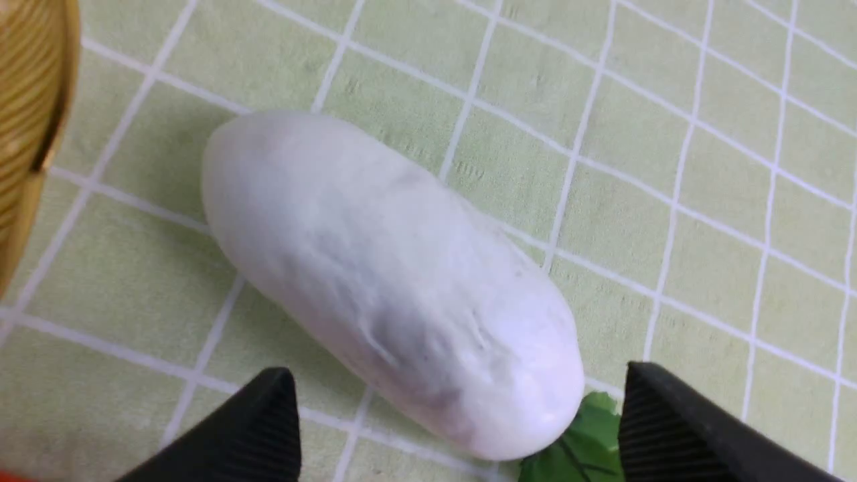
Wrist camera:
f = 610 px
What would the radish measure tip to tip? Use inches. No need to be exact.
5
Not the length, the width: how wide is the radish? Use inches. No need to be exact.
2
